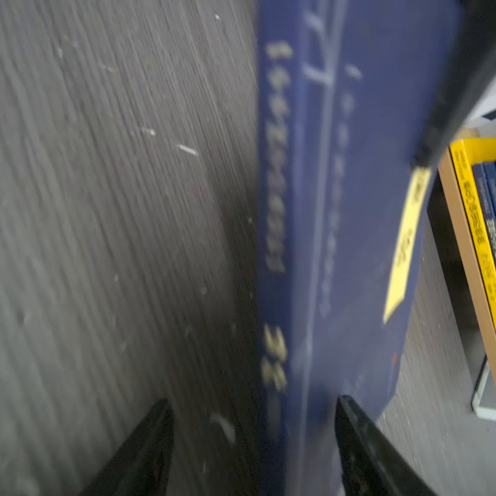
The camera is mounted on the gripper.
**Is the hand placed to the left of the navy book near (490,169)? Write 1 for yes and 0 for no.**
1

**Is the yellow book near (473,150) within 500 millimetres of the gripper's fingertips in a straight line? Write 1 for yes and 0 for no.**
1

**Does the gripper undershoot the navy book near (490,169) with its fingertips when it advances 300 millimetres in its pointing direction? Write 1 for yes and 0 for no.**
0

